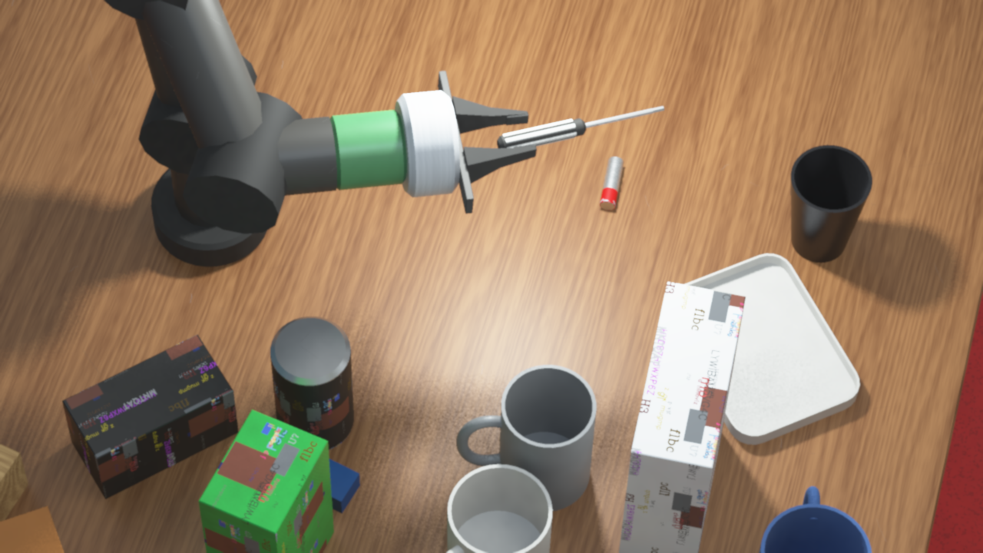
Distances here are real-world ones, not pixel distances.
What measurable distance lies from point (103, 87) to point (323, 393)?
0.451 m

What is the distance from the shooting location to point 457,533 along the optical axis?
7.422 ft

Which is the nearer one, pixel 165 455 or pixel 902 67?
pixel 165 455

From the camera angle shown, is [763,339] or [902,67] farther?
[902,67]

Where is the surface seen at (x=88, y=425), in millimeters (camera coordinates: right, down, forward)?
(-332, 123, 2318)

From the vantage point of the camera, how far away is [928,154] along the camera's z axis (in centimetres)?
256.5

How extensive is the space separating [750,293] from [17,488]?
65.9 centimetres

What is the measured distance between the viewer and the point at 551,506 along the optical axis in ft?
7.469

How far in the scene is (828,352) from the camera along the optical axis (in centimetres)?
244.8

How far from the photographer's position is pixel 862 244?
8.242 ft

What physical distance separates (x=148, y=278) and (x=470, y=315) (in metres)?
0.286

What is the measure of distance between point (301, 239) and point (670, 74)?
38.4 centimetres

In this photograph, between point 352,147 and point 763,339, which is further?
point 763,339

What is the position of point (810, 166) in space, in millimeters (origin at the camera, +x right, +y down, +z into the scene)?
(280, -97, 2463)

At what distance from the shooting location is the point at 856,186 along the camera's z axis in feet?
8.084

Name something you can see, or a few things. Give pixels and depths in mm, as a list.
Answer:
- box [680,421]: 2159 mm

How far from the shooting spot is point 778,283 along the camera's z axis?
8.153ft

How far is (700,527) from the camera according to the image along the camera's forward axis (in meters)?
2.221
